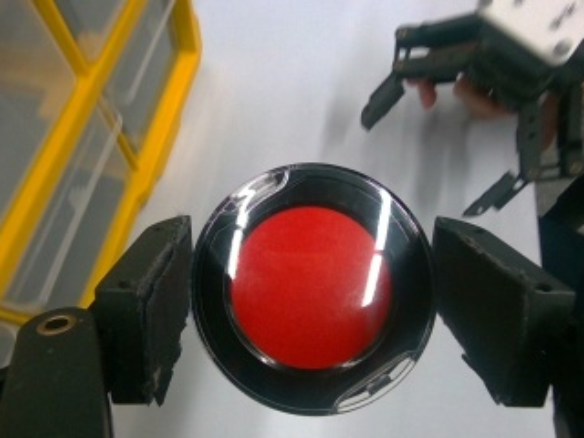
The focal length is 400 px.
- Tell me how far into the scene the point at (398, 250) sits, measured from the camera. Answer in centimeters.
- about 8.7 cm
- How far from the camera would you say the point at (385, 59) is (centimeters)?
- about 38.5 cm
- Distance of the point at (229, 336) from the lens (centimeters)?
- about 8.3 cm
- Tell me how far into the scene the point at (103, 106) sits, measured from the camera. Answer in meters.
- about 0.212 m
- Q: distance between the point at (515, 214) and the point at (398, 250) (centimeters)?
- about 29.0 cm
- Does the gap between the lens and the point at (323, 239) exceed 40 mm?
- yep
